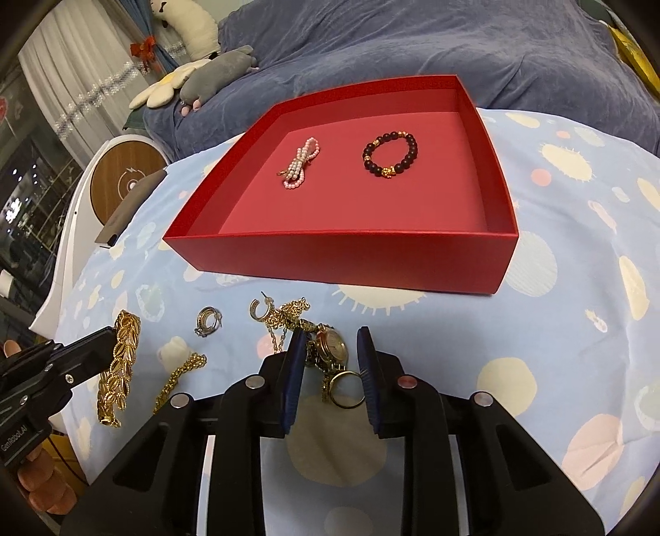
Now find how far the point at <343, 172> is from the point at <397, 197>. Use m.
0.066

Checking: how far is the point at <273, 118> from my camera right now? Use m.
0.292

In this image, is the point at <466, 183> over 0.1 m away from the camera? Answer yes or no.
Yes

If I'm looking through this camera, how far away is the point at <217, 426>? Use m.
0.056

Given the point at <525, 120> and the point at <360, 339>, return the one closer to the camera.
point at <360, 339>

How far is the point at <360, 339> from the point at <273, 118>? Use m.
0.307

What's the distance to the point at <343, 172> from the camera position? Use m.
0.224

